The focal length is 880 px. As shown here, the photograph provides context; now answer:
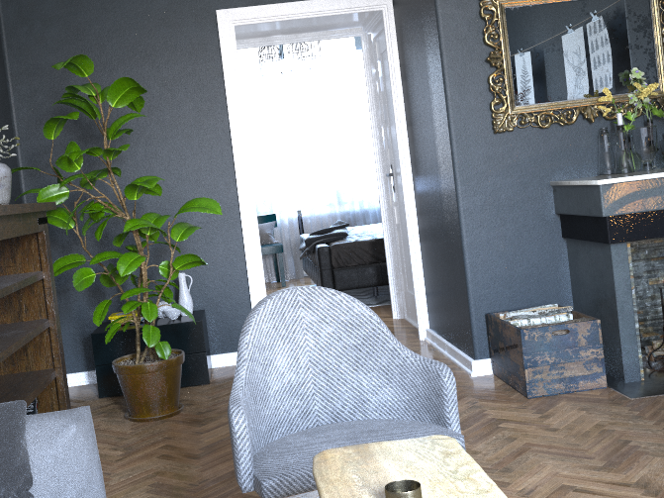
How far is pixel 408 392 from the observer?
2569mm

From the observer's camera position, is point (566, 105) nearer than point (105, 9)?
Yes

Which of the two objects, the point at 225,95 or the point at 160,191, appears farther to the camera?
the point at 225,95

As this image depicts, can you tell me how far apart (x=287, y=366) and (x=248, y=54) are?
26.1 ft

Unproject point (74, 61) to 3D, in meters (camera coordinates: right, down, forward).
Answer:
(-1.31, -0.95, 4.37)

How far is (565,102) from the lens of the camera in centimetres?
465

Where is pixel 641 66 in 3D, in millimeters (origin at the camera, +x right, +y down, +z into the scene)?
(1638, -966, 4688)

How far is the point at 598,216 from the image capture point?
4.16 metres

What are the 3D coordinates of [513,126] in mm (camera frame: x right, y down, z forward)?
(948, -645, 4626)

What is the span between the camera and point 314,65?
10.1 metres

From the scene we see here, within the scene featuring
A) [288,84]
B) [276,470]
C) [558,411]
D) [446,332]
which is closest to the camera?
[276,470]

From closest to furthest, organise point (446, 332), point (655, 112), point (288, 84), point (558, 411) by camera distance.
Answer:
point (558, 411)
point (655, 112)
point (446, 332)
point (288, 84)

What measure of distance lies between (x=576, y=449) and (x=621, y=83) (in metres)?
2.17

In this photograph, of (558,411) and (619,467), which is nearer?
(619,467)

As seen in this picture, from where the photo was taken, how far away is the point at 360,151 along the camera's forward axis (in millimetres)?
10229

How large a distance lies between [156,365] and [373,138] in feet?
9.56

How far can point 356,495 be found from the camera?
5.30 ft

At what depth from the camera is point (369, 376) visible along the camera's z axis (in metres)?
2.62

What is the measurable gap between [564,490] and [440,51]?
8.00 feet

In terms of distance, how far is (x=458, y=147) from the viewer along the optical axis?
15.2ft

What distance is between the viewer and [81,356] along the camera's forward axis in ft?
18.4

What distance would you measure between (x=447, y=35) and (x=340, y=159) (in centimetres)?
571

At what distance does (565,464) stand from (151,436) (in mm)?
1963
